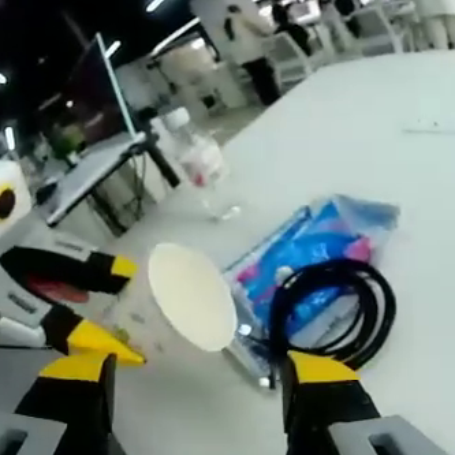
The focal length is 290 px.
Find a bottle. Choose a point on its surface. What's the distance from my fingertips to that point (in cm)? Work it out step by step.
Where the fingertips would meet: pixel (215, 335), depth ≈ 12.8 cm
Bottle: pixel (197, 149), depth ≈ 38.8 cm
Forward = object depth − fingertip depth = 38.8 − 12.8 = 26.0 cm
Right of the fingertips ≈ -0.3 cm
Down from the fingertips ≈ -14.8 cm
Total distance = √(forward² + right² + down²) = √(26.0² + (-0.3)² + (-14.8)²) = 29.9 cm
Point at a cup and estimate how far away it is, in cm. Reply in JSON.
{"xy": [172, 310], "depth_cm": 15.0}
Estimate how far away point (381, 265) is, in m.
0.229
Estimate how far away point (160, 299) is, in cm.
15.0
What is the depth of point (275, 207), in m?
0.400
